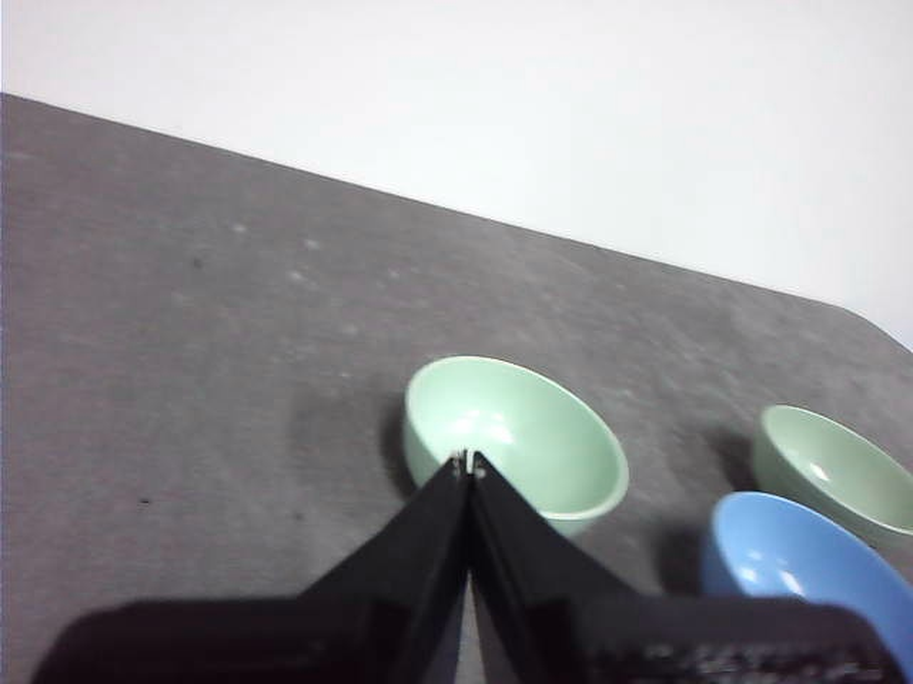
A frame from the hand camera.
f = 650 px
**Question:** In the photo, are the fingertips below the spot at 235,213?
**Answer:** Yes

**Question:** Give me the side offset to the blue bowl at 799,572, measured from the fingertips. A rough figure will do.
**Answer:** 215 millimeters right

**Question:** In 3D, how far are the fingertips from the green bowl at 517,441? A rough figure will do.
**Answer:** 307 millimeters

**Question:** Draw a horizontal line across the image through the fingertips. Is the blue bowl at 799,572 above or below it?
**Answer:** Below

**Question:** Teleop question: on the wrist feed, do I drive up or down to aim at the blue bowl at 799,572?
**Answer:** Down

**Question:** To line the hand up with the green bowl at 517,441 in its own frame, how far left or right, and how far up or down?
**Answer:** 34 millimeters right, 143 millimeters down

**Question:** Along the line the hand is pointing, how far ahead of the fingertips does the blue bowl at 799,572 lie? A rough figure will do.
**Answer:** 228 millimeters

